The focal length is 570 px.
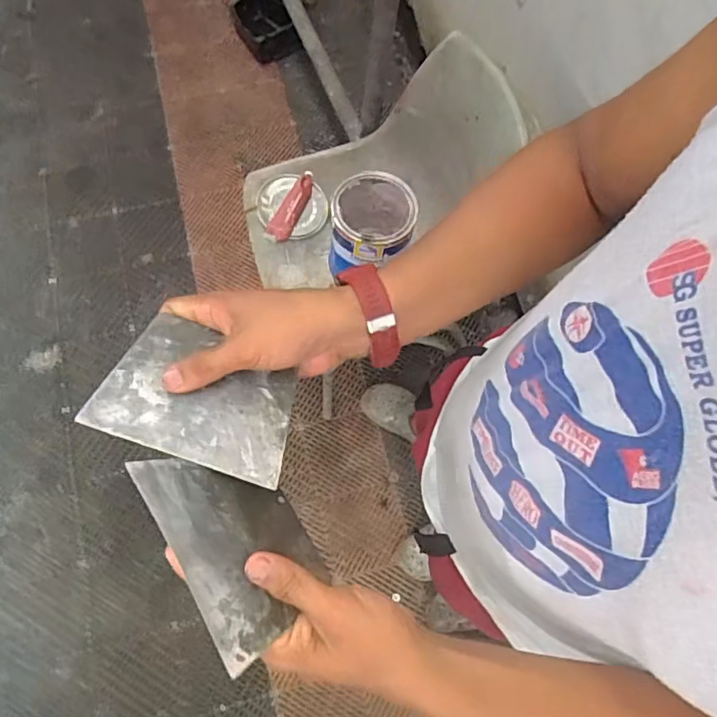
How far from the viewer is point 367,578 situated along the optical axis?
1.39 meters

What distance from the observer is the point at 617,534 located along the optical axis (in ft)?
0.98

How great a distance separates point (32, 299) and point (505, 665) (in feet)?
5.56

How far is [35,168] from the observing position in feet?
5.75

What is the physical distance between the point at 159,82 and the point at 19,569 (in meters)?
1.51

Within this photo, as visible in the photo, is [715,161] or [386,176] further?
[386,176]

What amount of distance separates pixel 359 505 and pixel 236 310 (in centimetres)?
112.6

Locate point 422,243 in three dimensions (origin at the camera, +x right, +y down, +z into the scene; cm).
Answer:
(4.9, -8.8, 43.1)

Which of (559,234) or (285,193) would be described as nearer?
(559,234)

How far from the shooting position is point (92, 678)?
1.34 m

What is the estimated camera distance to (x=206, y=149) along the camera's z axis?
5.859ft

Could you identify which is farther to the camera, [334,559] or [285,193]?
[334,559]

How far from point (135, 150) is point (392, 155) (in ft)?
3.18

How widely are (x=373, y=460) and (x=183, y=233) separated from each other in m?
0.89

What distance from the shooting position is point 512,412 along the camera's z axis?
1.294 ft

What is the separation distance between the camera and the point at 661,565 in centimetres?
26.7

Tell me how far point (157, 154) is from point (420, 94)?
3.429ft

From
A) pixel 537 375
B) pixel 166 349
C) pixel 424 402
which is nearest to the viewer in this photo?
pixel 537 375

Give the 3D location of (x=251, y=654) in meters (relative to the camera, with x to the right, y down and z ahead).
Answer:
(-0.061, 0.169, 0.324)

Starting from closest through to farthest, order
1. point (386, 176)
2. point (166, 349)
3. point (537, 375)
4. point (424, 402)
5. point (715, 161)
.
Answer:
point (715, 161)
point (537, 375)
point (166, 349)
point (424, 402)
point (386, 176)

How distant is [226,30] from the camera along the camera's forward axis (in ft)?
6.30

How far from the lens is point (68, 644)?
1.36 meters

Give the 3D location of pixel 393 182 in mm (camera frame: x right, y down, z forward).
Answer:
(68, -344, 1100)
